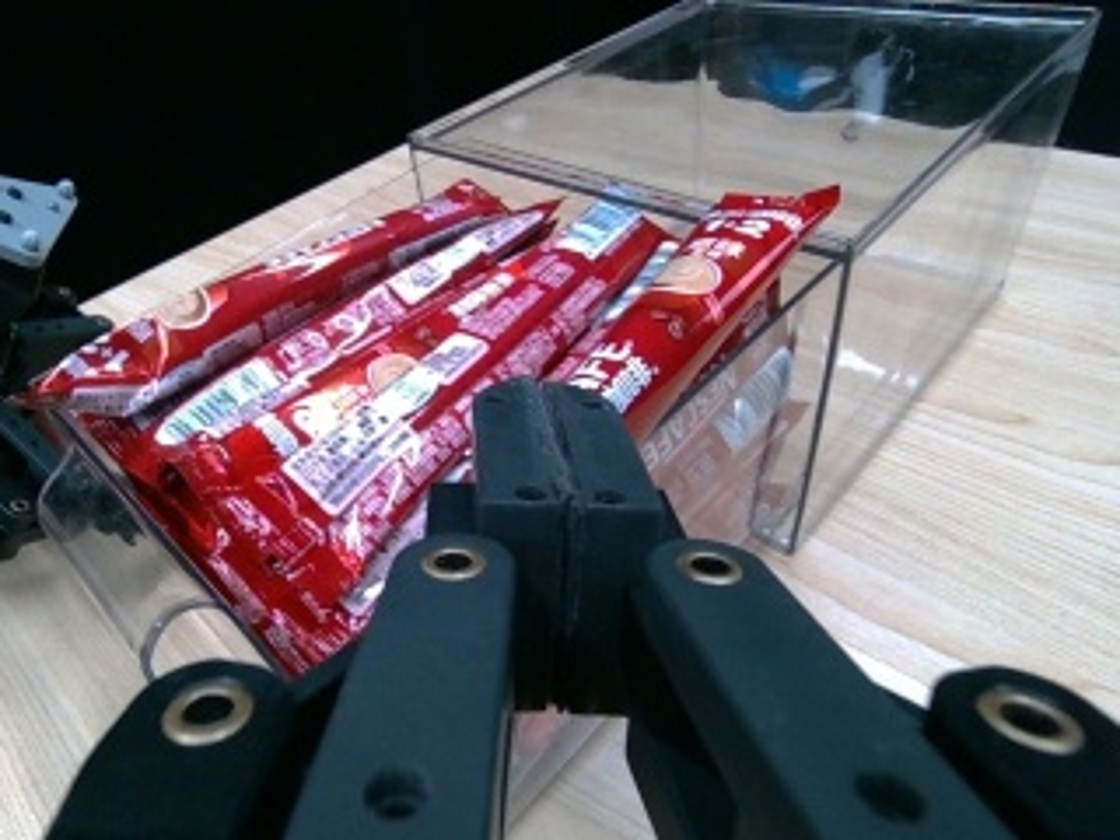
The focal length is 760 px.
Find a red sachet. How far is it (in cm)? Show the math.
Location: (183, 341)
Opposite edges: (248, 271), (279, 333)
Apparent size = √((279 - 248)² + (333 - 271)²) = 69 px
True size ≈ 1.8 cm
Distance = focal length × true size / apparent size = 760 × 1.8 / 69 = 19.8 cm
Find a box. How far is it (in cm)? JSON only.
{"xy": [894, 99], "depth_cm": 30.9}
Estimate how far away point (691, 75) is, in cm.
35.5
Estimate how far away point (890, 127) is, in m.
0.316
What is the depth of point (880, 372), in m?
0.231
